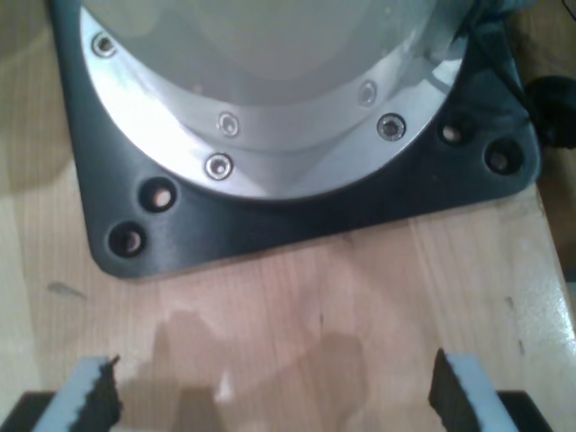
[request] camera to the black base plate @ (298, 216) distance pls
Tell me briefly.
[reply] The black base plate @ (298, 216) has a depth from the camera of 0.177 meters.
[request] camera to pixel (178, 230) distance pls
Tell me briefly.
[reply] Pixel (178, 230) has a depth from the camera of 0.178 meters.
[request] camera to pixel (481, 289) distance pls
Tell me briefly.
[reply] Pixel (481, 289) has a depth from the camera of 0.176 meters.
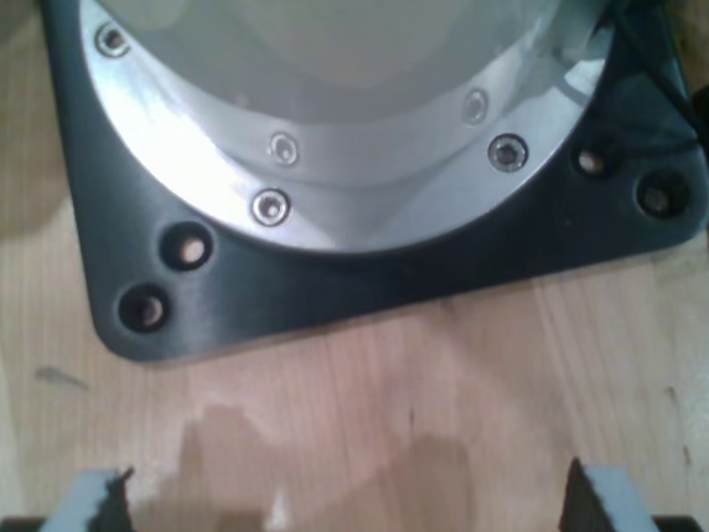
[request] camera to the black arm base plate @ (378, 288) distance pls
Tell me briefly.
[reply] The black arm base plate @ (378, 288) has a depth from the camera of 0.176 meters.
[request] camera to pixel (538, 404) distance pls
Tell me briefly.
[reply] Pixel (538, 404) has a depth from the camera of 0.174 meters.
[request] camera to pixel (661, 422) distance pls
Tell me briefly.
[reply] Pixel (661, 422) has a depth from the camera of 0.173 meters.
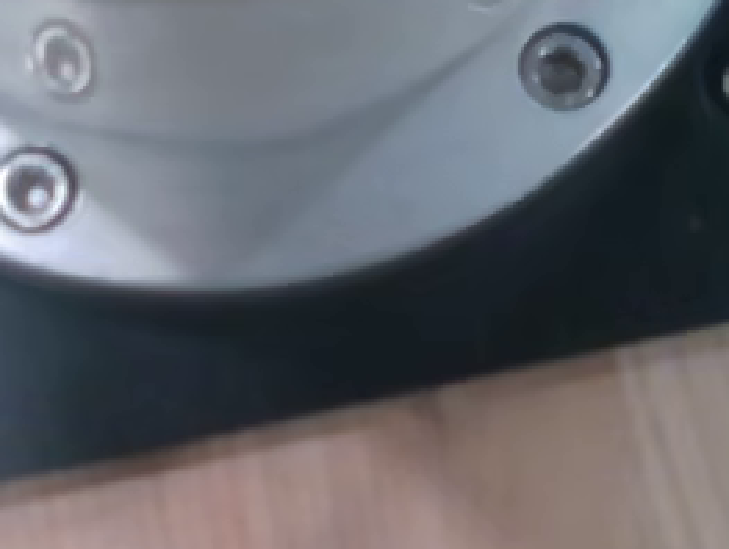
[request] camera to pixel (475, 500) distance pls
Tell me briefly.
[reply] Pixel (475, 500) has a depth from the camera of 0.178 meters.
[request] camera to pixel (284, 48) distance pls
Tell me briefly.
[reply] Pixel (284, 48) has a depth from the camera of 0.150 meters.
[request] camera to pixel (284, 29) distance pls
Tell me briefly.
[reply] Pixel (284, 29) has a depth from the camera of 0.146 meters.
